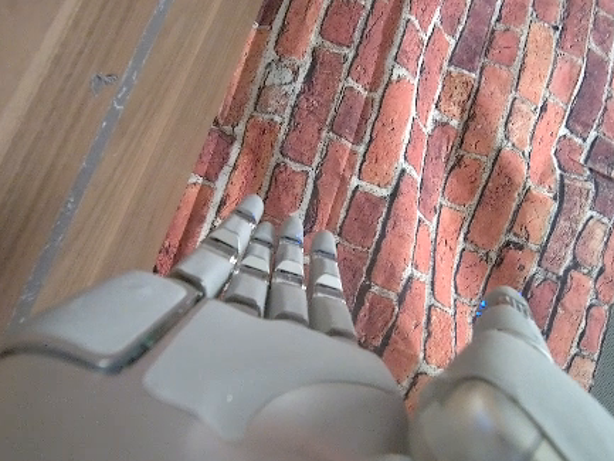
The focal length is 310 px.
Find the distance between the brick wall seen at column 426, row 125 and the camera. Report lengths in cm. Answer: 61.3 centimetres.
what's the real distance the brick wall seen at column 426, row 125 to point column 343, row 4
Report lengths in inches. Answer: approx 9.8 inches
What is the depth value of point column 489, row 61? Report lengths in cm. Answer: That's 65.2 centimetres.
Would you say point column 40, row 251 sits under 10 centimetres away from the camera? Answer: no
